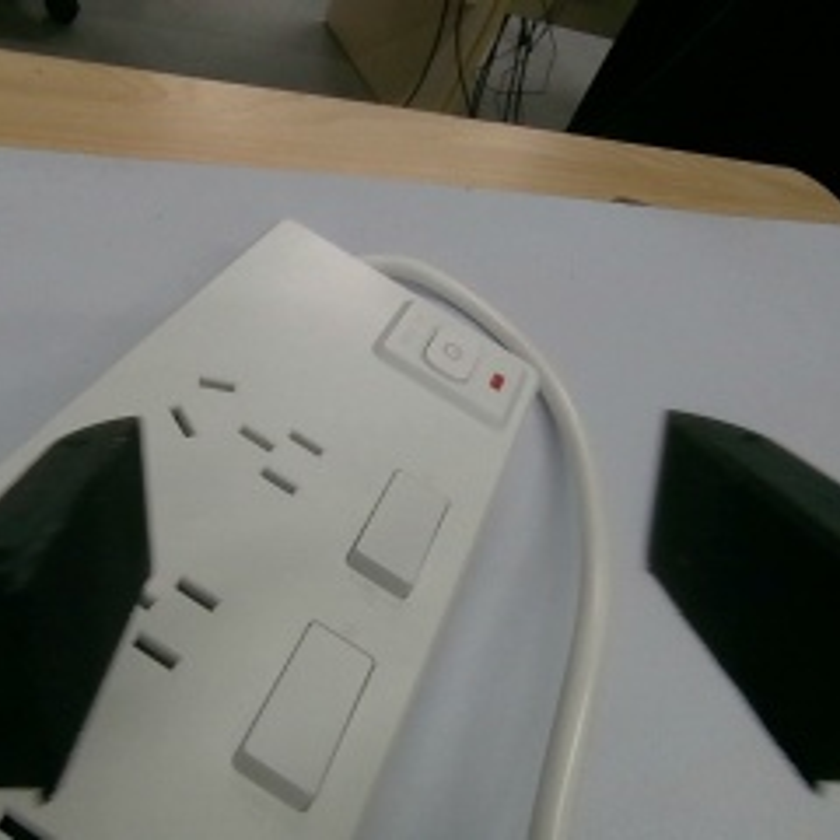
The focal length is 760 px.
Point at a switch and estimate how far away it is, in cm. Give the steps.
Position in the image: (281, 757)
Edge pixels: (267, 789), (348, 645)
Apparent span = sqrt((348 - 267)^2 + (789 - 645)^2) = 165 px
Physical span ≈ 2.8 cm
Distance from the camera = focal length * physical span / apparent span = 760 * 2.8 / 165 = 12.9 cm
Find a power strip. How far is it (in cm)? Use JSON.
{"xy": [330, 407], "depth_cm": 17.3}
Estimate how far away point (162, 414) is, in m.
0.156
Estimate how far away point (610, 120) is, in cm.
133.5
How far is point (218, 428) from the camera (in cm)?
15.8
